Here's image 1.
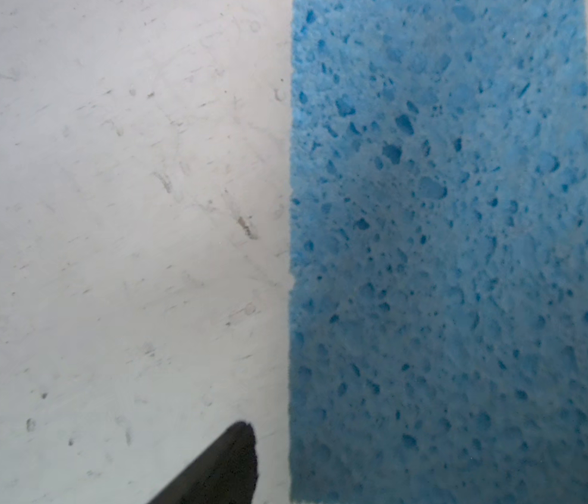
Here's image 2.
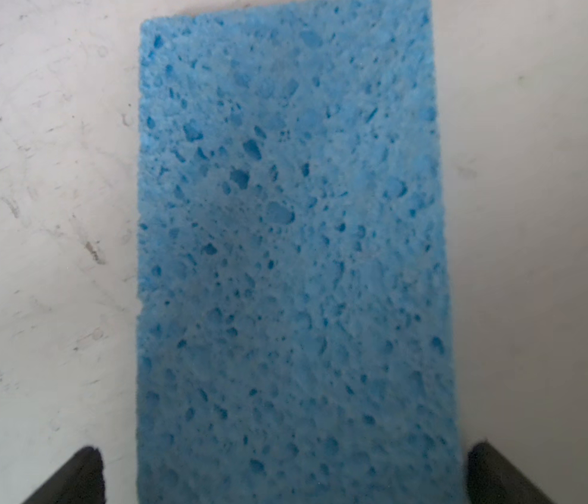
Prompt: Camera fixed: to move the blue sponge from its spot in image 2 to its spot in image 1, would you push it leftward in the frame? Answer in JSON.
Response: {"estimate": "no"}

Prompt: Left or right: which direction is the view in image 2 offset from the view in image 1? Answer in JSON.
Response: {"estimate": "right"}

